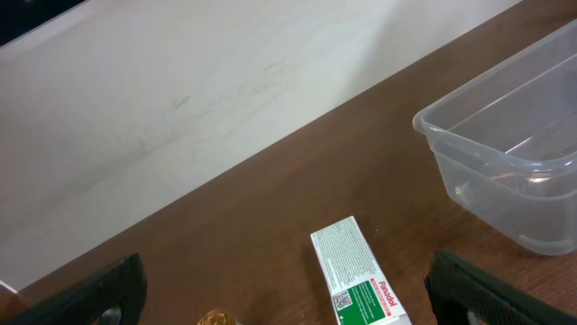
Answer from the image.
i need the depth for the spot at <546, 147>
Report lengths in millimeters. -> 303 millimeters
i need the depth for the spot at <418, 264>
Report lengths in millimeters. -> 266 millimeters
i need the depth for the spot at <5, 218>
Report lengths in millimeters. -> 570 millimeters
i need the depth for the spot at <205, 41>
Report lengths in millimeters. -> 533 millimeters
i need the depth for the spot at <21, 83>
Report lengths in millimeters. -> 492 millimeters
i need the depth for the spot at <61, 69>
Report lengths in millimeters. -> 497 millimeters
